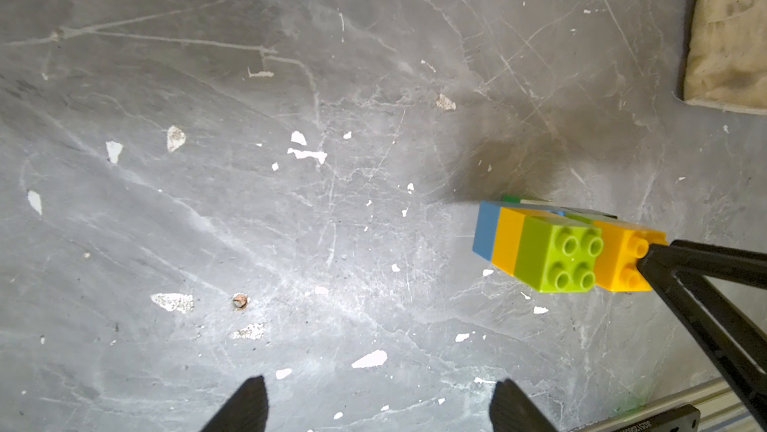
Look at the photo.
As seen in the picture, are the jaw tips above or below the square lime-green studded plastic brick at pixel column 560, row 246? In the picture, the jaw tips are below the square lime-green studded plastic brick at pixel column 560, row 246.
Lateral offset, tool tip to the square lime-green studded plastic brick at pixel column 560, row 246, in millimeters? About 96 millimeters right, I think.
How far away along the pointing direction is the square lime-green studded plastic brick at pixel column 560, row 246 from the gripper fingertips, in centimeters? 8.4 centimeters in the pointing direction.
